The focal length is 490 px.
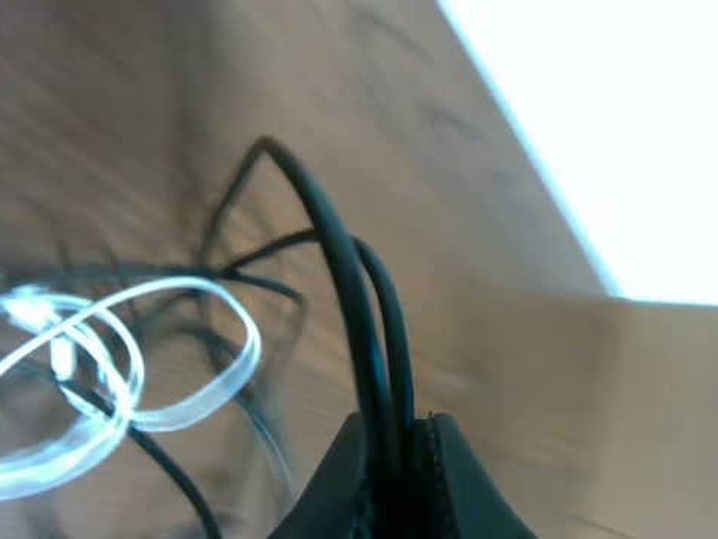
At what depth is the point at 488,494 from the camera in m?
0.063

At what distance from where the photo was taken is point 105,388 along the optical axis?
0.243m

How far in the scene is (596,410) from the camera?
771mm

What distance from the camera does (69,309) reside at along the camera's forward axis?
0.757 feet

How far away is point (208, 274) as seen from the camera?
27.7 cm

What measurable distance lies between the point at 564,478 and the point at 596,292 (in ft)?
0.934

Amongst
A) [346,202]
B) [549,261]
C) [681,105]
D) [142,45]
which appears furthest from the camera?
[549,261]

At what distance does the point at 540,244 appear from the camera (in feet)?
1.903

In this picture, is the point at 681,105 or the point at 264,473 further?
the point at 681,105

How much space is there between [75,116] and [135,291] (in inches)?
3.31

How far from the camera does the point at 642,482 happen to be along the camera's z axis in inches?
30.93

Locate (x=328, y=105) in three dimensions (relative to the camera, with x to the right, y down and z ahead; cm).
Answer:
(-2.0, -11.0, 32.9)

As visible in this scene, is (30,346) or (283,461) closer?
(30,346)

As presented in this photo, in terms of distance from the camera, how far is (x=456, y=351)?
0.461 meters

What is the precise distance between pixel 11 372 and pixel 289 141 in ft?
0.610

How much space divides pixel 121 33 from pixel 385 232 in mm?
209

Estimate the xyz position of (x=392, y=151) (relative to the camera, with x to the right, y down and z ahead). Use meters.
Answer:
(0.027, -0.091, 0.378)

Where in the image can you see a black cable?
(364, 315)
